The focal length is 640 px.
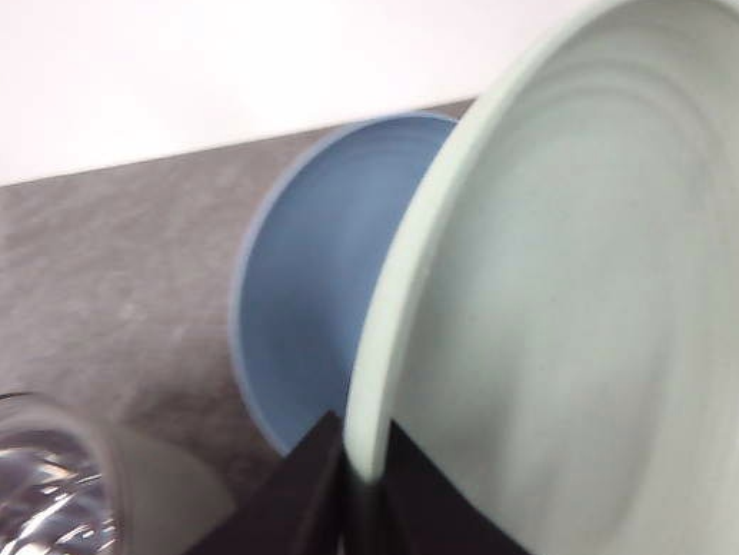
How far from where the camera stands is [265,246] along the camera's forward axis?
0.31m

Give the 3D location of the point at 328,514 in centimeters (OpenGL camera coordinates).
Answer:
(-0.6, -3.5, -9.4)

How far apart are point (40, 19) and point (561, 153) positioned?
617 mm

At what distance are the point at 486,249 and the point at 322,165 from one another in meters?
0.18

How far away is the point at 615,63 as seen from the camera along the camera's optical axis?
5.57 inches

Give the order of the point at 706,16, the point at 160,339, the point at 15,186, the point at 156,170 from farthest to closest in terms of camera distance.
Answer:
the point at 15,186 → the point at 156,170 → the point at 160,339 → the point at 706,16

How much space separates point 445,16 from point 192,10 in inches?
8.67

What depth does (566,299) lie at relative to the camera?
6.36 inches

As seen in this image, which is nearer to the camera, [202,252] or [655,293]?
[655,293]

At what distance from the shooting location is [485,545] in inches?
3.09

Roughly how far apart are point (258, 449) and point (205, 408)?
2.73 inches

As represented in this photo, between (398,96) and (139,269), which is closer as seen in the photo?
(398,96)

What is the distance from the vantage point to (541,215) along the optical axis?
15.0 cm

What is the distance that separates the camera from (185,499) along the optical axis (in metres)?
0.38

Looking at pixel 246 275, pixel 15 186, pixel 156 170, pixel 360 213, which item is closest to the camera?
pixel 246 275

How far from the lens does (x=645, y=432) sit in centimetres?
18.8

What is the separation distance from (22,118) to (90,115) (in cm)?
10.0

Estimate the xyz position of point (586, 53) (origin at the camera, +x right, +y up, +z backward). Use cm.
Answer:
(4.5, 4.6, -13.6)

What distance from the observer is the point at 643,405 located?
0.19 metres

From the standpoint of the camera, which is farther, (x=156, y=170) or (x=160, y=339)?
(x=156, y=170)

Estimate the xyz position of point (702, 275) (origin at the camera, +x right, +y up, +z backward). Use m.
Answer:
(0.096, 0.001, -0.190)

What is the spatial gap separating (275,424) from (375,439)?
233 millimetres

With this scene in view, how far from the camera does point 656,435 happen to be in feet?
0.63
